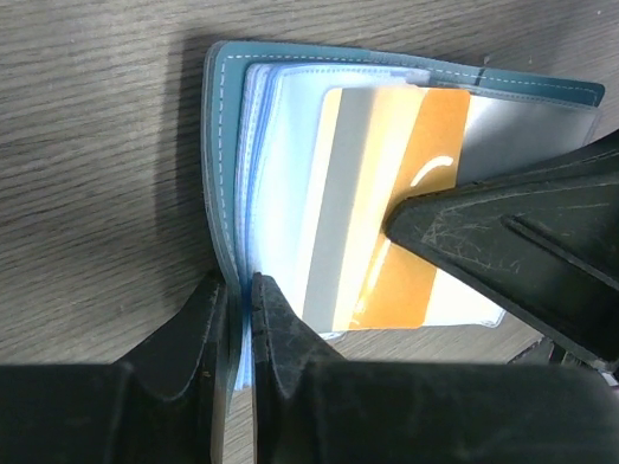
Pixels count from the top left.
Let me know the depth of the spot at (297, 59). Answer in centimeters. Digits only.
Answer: 13
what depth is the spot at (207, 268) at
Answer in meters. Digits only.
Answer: 0.15
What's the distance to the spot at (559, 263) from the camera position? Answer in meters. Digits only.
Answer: 0.17
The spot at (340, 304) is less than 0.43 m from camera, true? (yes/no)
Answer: Yes.
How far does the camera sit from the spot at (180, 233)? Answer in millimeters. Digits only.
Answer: 138
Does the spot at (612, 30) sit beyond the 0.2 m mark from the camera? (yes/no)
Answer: Yes.
